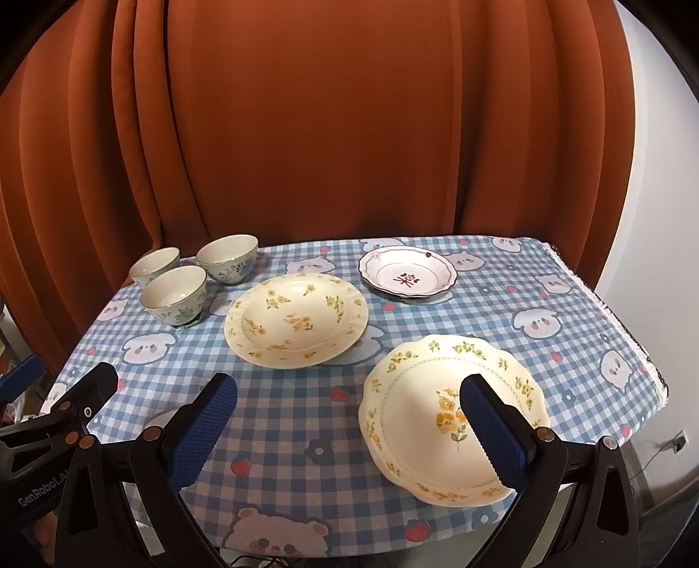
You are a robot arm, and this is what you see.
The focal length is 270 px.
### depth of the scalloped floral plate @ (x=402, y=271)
Roughly 50.9 cm.

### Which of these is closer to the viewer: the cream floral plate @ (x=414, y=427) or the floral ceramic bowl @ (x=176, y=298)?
Pretty sure it's the cream floral plate.

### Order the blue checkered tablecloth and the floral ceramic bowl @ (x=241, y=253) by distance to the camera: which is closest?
It looks like the blue checkered tablecloth is nearer.

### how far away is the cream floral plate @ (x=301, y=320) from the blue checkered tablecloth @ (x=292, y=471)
That's roughly 22.6 cm.

